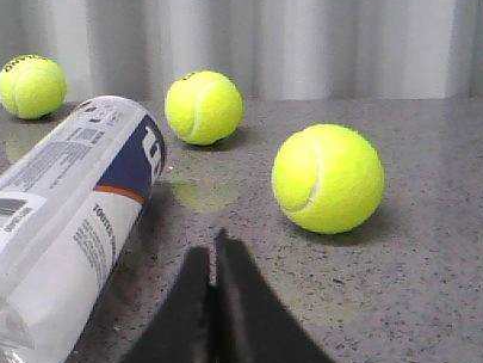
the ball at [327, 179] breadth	2.6 inches
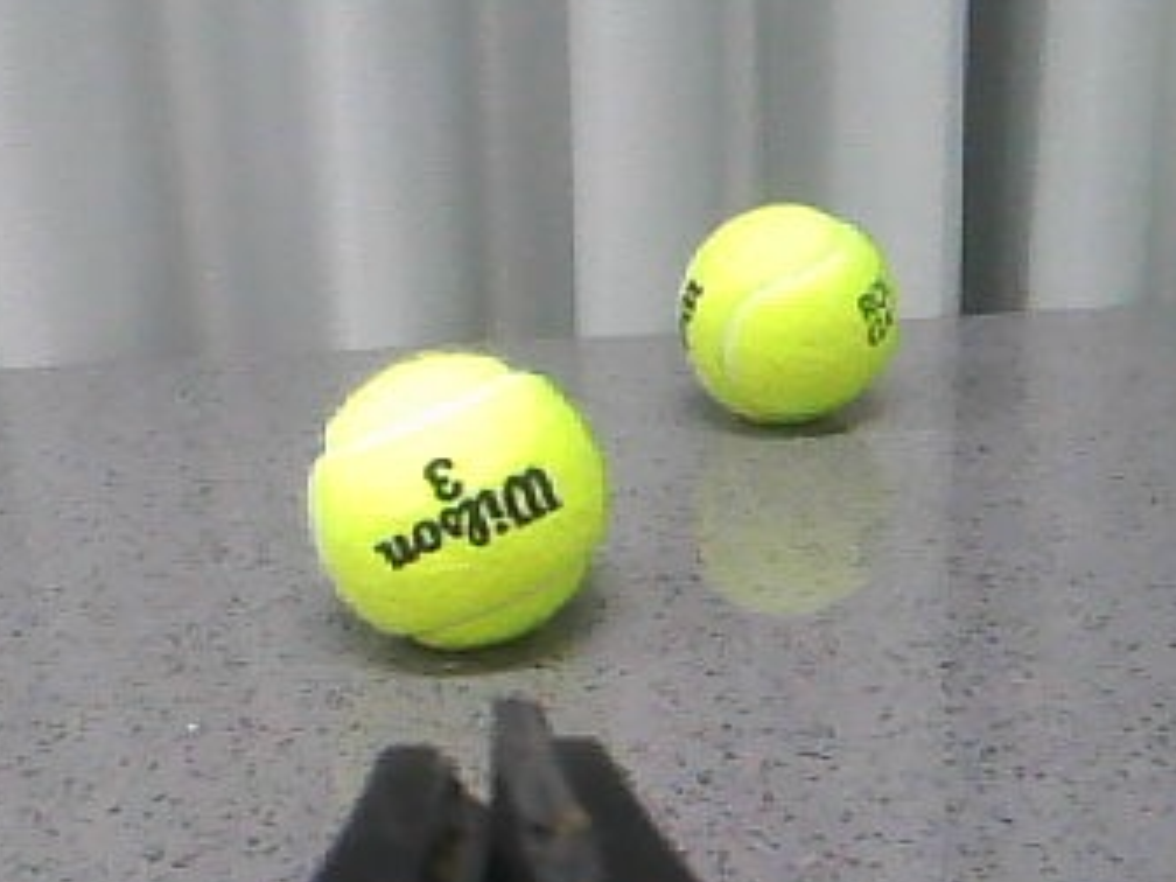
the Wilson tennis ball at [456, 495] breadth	2.6 inches
